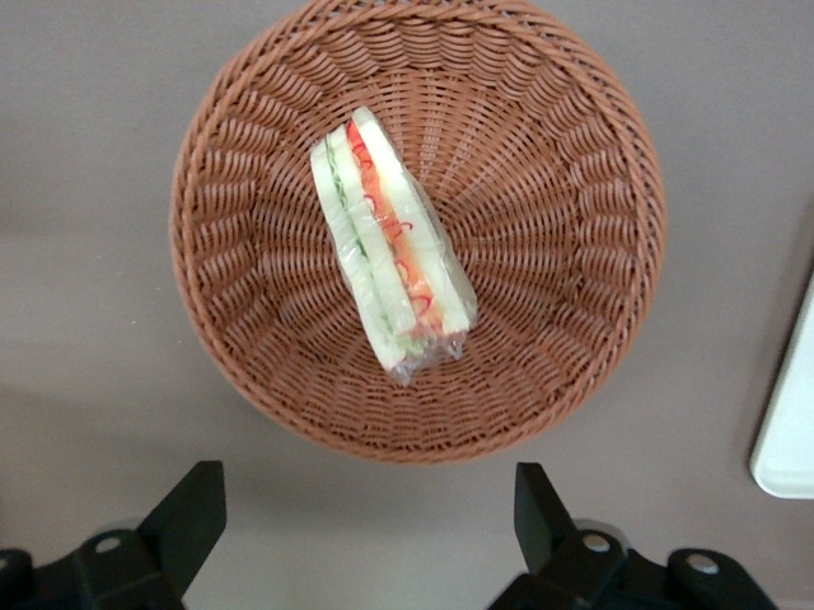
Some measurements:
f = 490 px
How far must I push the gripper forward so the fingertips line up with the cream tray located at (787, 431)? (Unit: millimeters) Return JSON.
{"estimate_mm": 218}
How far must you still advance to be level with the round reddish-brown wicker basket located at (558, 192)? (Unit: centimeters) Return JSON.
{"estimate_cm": 17.2}
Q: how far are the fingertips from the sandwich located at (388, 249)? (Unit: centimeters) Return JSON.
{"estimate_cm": 11.8}
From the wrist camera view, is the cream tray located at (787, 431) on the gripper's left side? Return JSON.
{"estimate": false}
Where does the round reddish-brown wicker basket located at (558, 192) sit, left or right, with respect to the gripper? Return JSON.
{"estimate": "right"}
